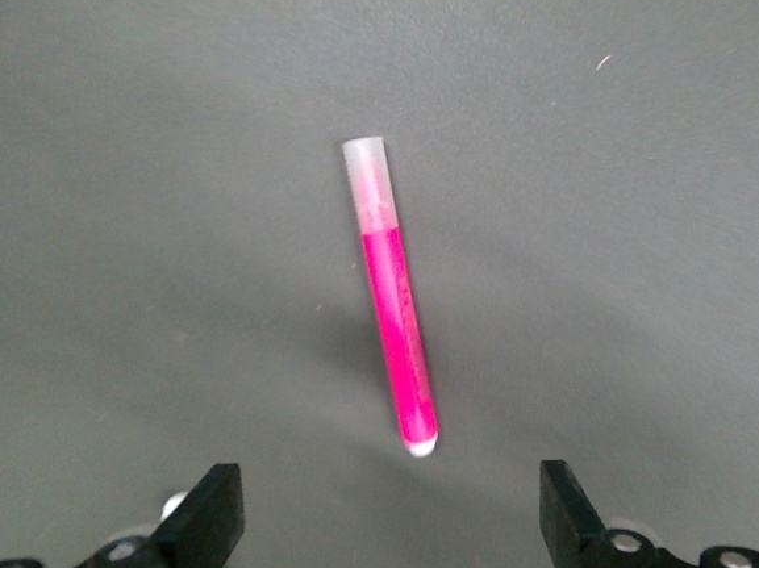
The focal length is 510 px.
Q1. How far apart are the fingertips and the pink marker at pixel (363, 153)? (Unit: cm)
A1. 12.4 cm, roughly.

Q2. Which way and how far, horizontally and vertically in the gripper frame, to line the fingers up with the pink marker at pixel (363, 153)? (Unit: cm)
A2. It's 1.3 cm left and 11.7 cm up.

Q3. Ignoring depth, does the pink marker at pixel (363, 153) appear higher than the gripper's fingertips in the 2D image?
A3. Yes.

